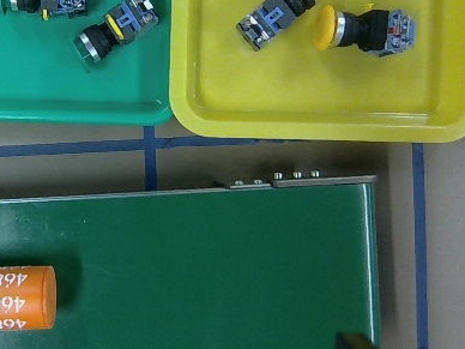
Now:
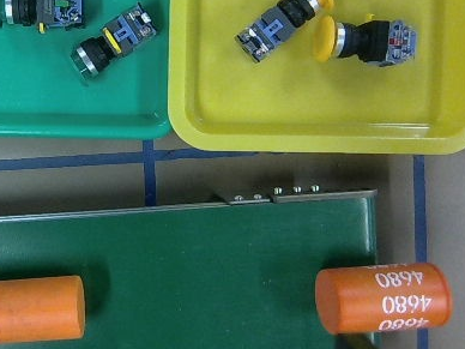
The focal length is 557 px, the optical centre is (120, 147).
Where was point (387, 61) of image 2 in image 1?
[387, 50]
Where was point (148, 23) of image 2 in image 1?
[150, 10]
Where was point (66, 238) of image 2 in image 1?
[67, 220]
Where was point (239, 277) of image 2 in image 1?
[238, 261]
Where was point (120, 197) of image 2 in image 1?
[121, 184]
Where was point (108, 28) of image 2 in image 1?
[111, 14]
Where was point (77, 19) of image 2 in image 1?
[80, 6]
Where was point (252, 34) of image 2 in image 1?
[253, 21]
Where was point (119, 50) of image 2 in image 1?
[121, 36]
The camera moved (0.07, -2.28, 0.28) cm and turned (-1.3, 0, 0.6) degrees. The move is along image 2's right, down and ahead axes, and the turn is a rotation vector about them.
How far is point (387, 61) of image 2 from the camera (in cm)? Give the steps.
Same point in image 1: (387, 50)
Lens distortion: small
Corrected for the turn = (387, 50) rotated by (1.3, 0, -0.6) degrees = (387, 34)
Disparity in y = 34 − 61 = -27 px
Pixels from centre = 34 − 147 = -113 px
Depth = (focal length × move down − pixels from centre × move ahead) / disparity = (557 × (-2.28) − (-113) × 0.28) / (-27) = (-1269.96 − (-31.64)) / (-27) = -1238.32 / (-27) = 45.9 cm
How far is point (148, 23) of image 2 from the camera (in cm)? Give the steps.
Same point in image 1: (150, 10)
Lens distortion: small
Corrected for the turn = (150, 10) rotated by (1.3, 0, -0.6) degrees = (149, -4)
Disparity in y = -4 − 23 = -27 px
Pixels from centre = -4 − 147 = -151 px
Depth = (focal length × move down − pixels from centre × move ahead) / disparity = (557 × (-2.28) − (-151) × 0.28) / (-27) = (-1269.96 − (-42.28)) / (-27) = -1227.68 / (-27) = 45.5 cm
